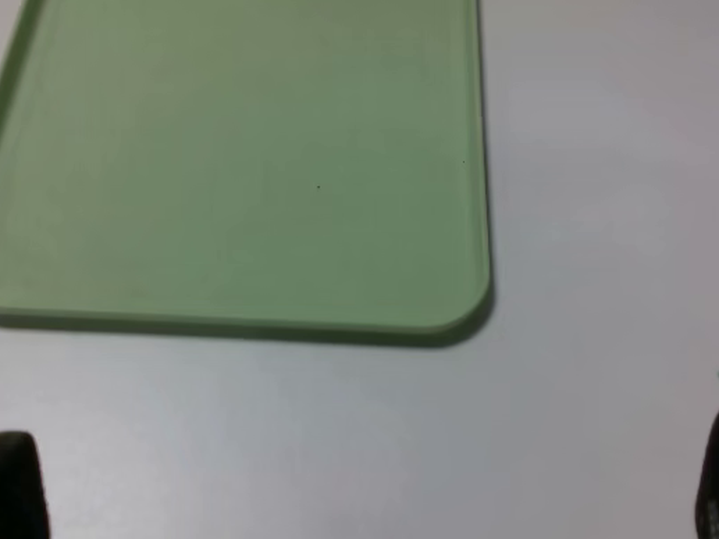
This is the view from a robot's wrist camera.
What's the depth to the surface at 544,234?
17.0 inches.
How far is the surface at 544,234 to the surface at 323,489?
6.8 inches.
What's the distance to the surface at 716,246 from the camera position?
17.0 inches.
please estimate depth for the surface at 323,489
14.2 inches.
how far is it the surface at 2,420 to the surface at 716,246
13.8 inches.
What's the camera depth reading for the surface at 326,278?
16.3 inches.
